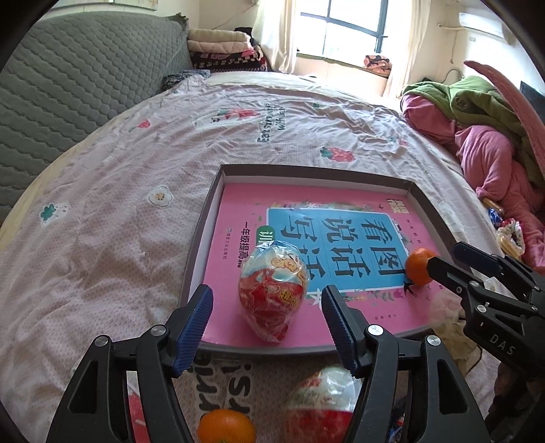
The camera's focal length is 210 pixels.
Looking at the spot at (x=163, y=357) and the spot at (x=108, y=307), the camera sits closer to the spot at (x=163, y=357).
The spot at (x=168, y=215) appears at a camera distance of 23 cm.
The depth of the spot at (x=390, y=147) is 43 cm.
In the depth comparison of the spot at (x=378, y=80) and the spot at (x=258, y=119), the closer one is the spot at (x=258, y=119).
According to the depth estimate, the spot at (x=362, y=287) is 18 cm from the camera.
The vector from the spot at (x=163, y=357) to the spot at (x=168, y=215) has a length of 20 cm.
